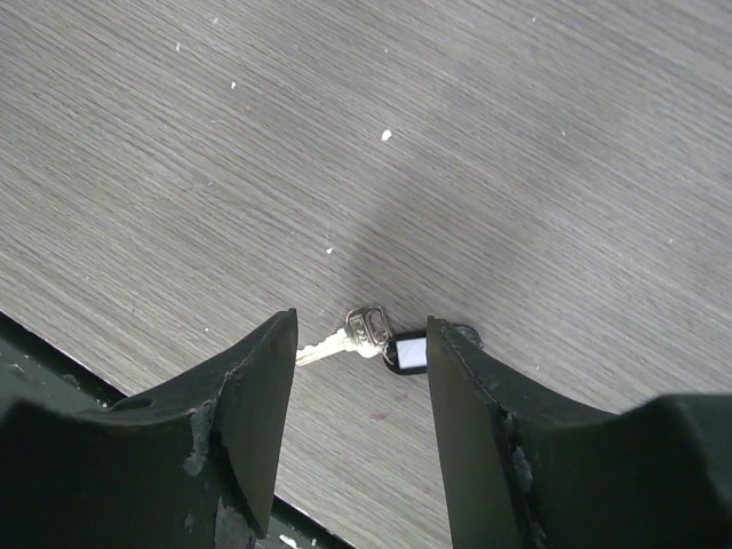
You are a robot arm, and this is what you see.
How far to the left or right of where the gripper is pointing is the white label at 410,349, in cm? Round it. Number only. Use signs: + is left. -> -2
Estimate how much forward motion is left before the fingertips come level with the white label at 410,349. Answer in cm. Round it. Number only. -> 3
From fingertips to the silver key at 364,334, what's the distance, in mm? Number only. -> 75
